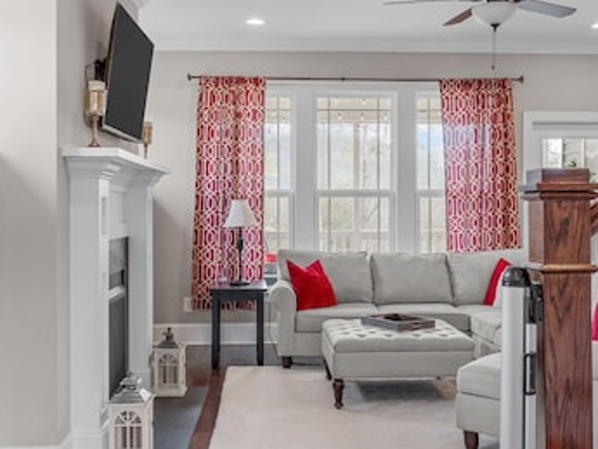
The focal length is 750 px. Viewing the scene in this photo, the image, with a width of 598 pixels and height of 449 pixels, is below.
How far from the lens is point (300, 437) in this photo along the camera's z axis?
13.2 ft

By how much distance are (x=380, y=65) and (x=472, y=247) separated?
1.89 m

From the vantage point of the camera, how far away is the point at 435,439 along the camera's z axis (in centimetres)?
396

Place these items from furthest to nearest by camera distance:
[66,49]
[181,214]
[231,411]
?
1. [181,214]
2. [231,411]
3. [66,49]

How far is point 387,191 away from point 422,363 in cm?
278

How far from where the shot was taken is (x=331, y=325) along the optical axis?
5114 mm

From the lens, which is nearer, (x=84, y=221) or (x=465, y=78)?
(x=84, y=221)

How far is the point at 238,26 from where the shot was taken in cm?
625

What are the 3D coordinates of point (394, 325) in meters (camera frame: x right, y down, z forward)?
(0.60, 0.64, 4.79)

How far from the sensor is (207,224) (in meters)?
6.73

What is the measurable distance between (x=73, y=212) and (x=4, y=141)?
0.46m

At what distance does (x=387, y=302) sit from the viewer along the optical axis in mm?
6208

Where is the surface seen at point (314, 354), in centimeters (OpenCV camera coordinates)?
(12, 96, 562)

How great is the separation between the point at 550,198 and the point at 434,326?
323 centimetres

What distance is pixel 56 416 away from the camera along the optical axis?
3352mm

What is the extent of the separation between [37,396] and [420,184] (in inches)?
178

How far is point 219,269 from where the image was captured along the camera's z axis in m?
6.75

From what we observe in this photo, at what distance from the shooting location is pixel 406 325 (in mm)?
4770

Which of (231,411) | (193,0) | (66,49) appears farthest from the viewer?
(193,0)

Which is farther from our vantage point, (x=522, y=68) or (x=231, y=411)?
(x=522, y=68)

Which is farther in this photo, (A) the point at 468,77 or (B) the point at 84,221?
(A) the point at 468,77

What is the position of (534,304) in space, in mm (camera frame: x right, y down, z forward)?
(535, 180, 1713)

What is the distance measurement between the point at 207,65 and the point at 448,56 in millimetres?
2253
